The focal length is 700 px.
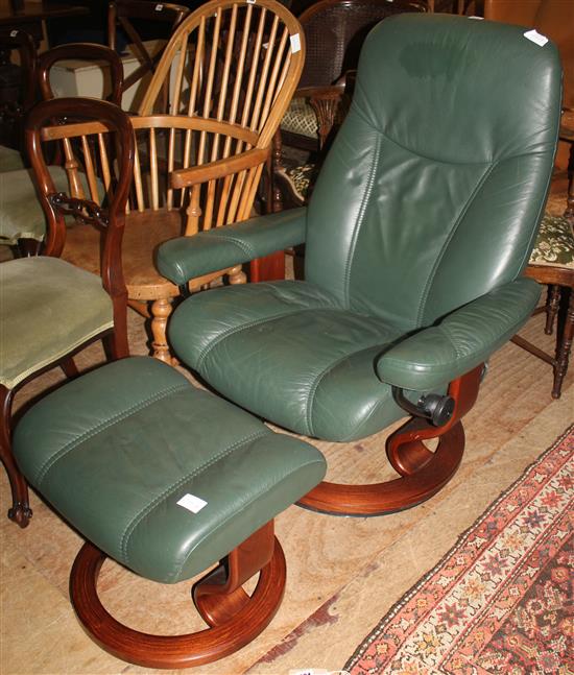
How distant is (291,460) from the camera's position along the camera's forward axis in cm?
133

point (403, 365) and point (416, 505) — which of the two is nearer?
point (403, 365)

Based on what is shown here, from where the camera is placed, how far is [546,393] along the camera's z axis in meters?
2.26

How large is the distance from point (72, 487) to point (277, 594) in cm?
54

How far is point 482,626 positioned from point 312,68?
91.0 inches

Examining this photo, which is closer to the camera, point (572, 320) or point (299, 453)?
point (299, 453)

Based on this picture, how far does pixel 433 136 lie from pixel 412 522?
38.5 inches

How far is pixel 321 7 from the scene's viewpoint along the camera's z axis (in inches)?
109

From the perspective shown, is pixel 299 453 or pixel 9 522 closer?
pixel 299 453

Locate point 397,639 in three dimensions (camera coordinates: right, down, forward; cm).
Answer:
(24, 65, 149)

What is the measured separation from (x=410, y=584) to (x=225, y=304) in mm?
800

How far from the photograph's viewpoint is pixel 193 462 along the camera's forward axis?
52.4 inches

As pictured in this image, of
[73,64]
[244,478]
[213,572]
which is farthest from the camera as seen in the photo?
[73,64]

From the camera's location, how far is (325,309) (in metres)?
1.87

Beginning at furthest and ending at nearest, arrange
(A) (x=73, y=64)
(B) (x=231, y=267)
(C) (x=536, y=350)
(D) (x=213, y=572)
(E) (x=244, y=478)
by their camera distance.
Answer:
(A) (x=73, y=64) → (C) (x=536, y=350) → (B) (x=231, y=267) → (D) (x=213, y=572) → (E) (x=244, y=478)

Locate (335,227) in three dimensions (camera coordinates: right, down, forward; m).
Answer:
(0.13, -0.30, 1.88)

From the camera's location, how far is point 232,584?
1.45 meters

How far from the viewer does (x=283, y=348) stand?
1604 millimetres

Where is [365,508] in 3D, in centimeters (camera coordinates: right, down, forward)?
(20, 43, 176)

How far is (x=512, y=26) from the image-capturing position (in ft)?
5.27

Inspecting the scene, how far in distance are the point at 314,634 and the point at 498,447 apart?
32.9 inches

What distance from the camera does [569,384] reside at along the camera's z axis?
2318 mm

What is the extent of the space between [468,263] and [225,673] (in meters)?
1.05
